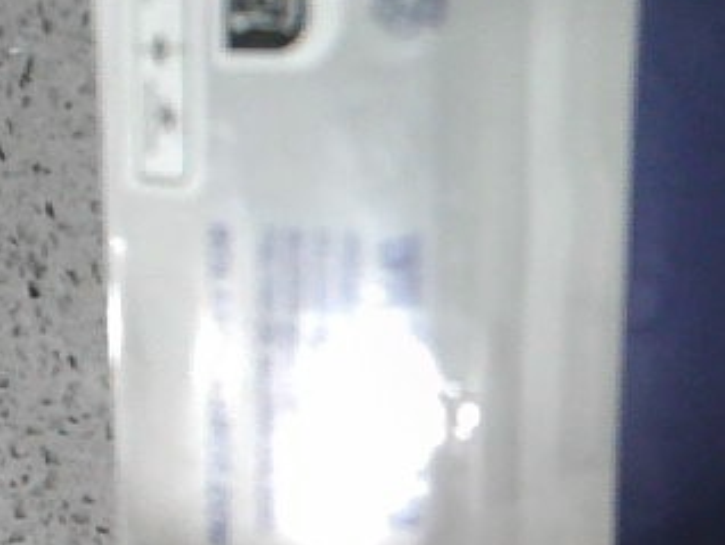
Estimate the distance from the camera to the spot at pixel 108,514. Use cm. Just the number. 17.7
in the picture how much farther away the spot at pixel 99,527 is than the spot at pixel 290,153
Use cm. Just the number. 10.9
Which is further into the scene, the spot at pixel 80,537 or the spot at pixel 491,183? spot at pixel 80,537
